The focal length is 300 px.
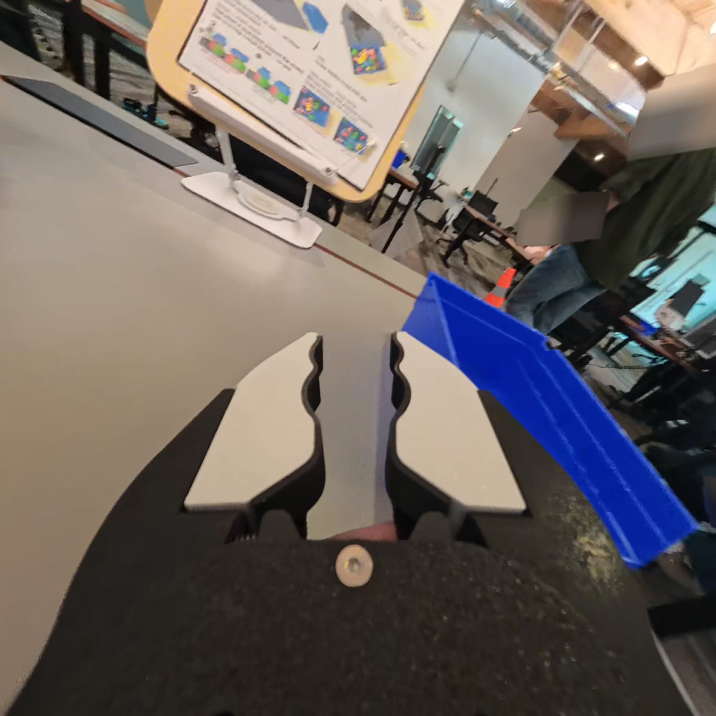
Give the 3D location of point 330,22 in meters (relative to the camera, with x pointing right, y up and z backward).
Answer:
(-0.038, 0.461, -0.413)

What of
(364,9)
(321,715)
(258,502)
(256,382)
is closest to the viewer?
(321,715)

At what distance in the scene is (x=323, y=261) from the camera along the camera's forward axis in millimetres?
531

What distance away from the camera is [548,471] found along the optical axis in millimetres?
69

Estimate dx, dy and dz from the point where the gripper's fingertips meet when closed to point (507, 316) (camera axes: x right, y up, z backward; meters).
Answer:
(0.219, 0.051, -0.295)

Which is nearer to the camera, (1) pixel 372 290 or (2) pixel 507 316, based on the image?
(2) pixel 507 316

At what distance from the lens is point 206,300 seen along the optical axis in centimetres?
31.3

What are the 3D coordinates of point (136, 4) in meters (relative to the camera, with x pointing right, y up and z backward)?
(-2.814, 4.484, -3.812)

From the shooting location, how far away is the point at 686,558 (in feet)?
5.004

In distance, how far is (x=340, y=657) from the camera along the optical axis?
40mm

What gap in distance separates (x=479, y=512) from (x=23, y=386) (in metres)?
0.255

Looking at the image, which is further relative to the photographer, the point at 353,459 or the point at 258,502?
the point at 353,459

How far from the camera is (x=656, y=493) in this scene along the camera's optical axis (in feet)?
0.851

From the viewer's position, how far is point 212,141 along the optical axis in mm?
2393

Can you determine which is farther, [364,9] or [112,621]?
[364,9]

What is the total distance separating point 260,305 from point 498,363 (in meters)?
0.363

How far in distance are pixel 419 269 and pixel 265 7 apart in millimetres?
3306

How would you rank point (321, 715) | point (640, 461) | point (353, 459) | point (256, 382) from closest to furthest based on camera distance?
point (321, 715) < point (256, 382) < point (353, 459) < point (640, 461)

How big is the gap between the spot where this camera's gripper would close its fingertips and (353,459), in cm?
14.7

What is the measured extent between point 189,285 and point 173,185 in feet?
0.867

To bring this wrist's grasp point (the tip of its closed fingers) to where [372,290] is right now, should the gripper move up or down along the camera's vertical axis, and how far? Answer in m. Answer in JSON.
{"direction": "up", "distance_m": 0.111}

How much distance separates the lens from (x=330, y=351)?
34.9 centimetres

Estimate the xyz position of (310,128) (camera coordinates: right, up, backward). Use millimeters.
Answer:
(-68, 329, -430)

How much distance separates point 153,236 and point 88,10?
2.572 m

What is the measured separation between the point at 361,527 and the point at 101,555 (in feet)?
0.622

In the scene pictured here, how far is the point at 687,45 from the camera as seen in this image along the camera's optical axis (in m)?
3.513

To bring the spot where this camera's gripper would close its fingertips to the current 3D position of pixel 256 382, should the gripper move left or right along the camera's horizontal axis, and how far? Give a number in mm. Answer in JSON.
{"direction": "left", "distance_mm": 32}
